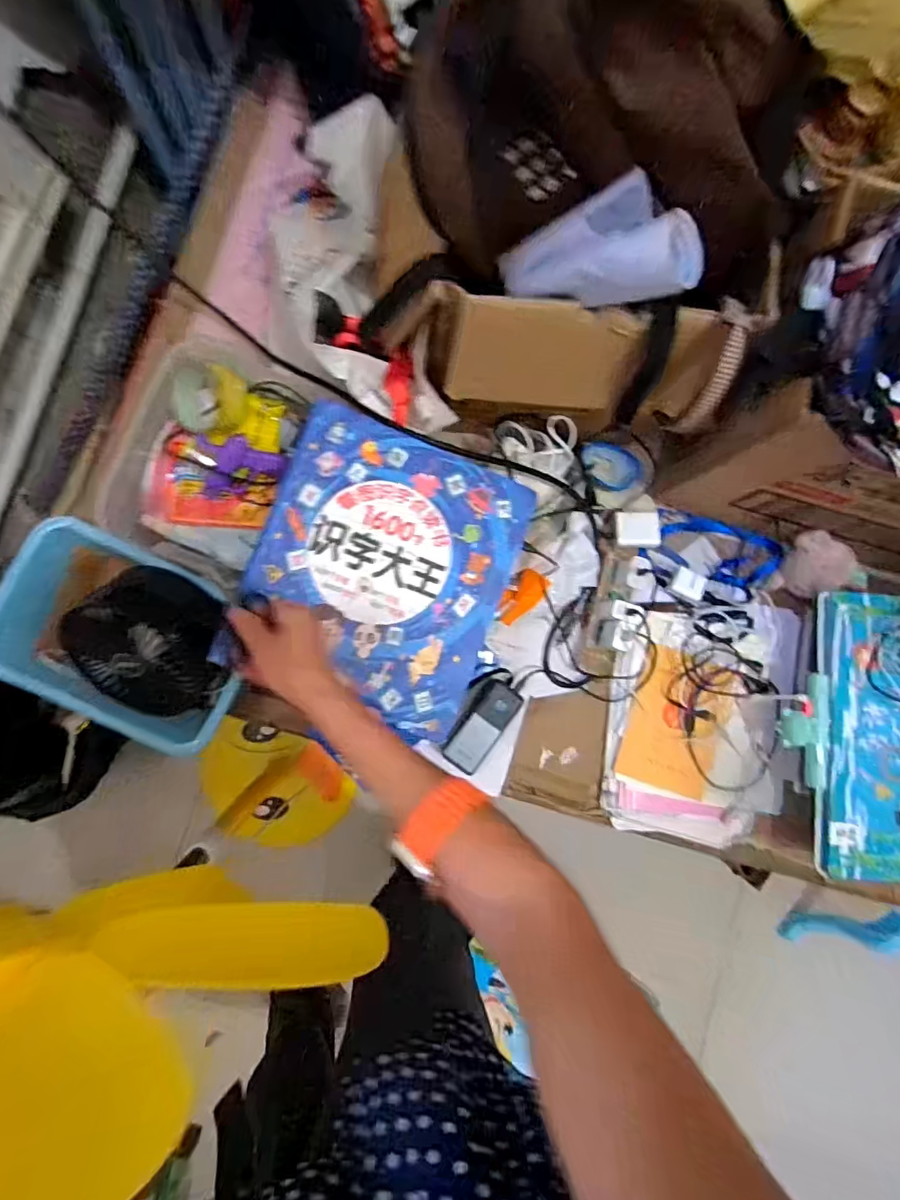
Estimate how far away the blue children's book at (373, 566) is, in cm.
62.2
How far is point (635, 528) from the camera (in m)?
0.830
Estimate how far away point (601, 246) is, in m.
0.473
